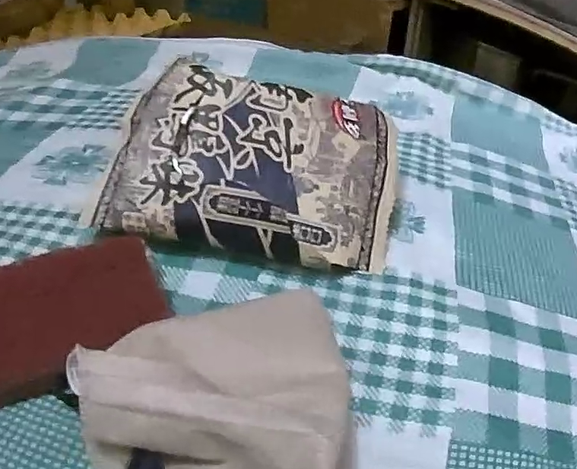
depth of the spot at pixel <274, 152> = 19 cm
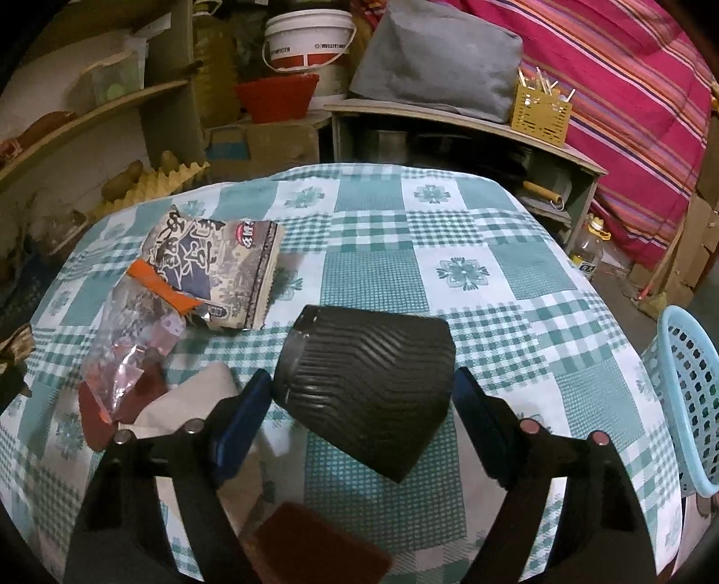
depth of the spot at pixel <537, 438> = 6 cm
